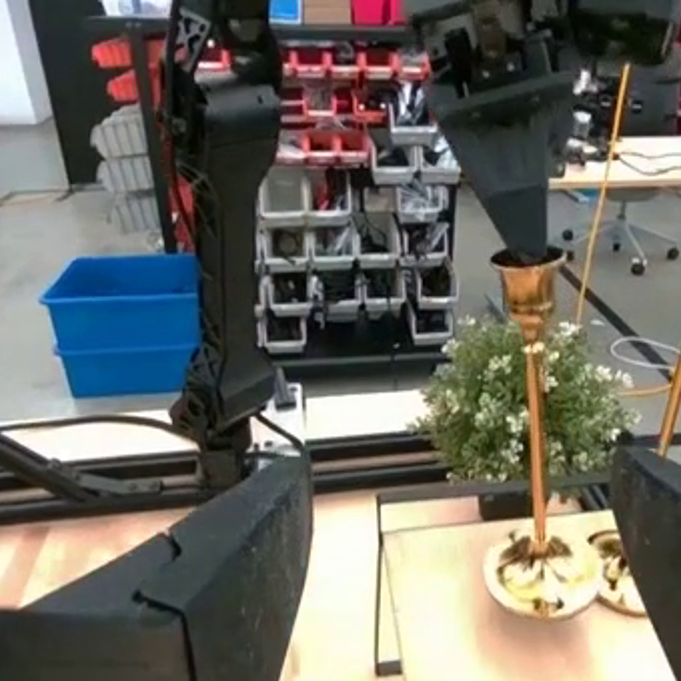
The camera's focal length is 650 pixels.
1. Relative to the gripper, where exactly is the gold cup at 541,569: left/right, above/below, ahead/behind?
Right by 7.6 centimetres / down by 20.1 centimetres / forward by 23.0 centimetres.
